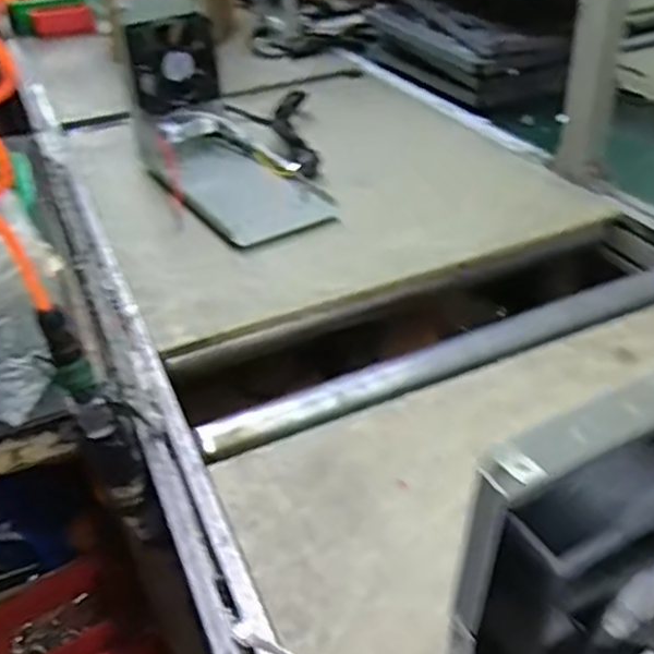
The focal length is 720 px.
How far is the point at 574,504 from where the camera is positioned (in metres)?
0.294

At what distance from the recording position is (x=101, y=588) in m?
0.918

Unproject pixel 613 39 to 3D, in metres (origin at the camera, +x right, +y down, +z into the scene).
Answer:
(0.358, -0.359, 0.901)

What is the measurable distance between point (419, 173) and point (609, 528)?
0.792m

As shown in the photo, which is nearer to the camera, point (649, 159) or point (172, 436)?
point (172, 436)

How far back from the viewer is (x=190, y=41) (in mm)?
1063

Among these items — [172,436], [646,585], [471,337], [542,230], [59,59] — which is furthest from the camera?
[59,59]

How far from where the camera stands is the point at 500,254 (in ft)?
2.937

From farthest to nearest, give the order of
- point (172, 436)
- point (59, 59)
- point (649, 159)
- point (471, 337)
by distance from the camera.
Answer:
point (59, 59) > point (649, 159) > point (471, 337) > point (172, 436)

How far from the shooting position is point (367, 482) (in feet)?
1.917

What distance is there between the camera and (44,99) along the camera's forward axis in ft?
4.798

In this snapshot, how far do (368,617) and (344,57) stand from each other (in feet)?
4.197

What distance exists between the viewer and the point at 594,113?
0.962 metres

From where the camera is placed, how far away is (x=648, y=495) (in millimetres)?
291

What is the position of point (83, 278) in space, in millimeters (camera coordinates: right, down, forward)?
(-291, -58, 862)

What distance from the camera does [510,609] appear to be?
29.1cm

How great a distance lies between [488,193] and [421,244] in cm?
14.4

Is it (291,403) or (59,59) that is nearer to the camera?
(291,403)

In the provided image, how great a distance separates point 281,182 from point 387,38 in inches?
24.63

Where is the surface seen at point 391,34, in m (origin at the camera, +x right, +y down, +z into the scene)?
(0.130, -0.586, 1.443)

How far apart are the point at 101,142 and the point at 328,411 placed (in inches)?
30.27

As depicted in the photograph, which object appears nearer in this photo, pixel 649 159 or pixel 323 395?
pixel 323 395
